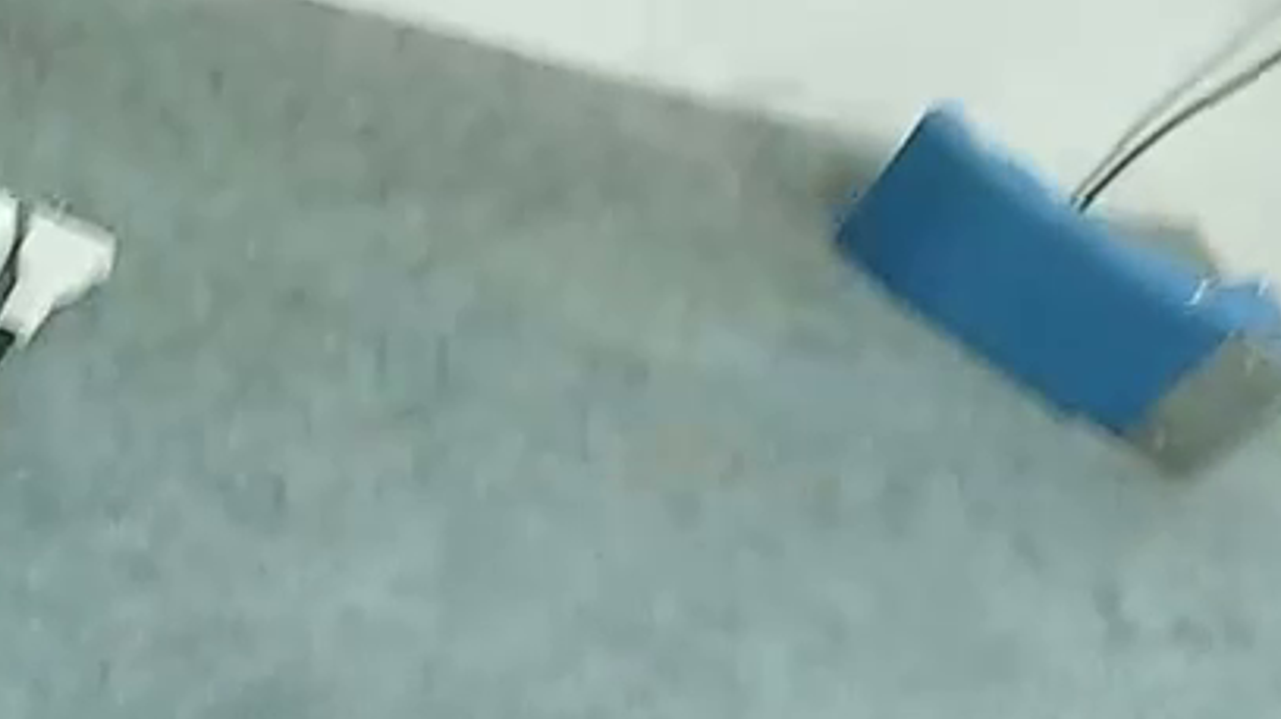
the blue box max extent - 156mm
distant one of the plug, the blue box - the blue box
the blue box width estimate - 60mm
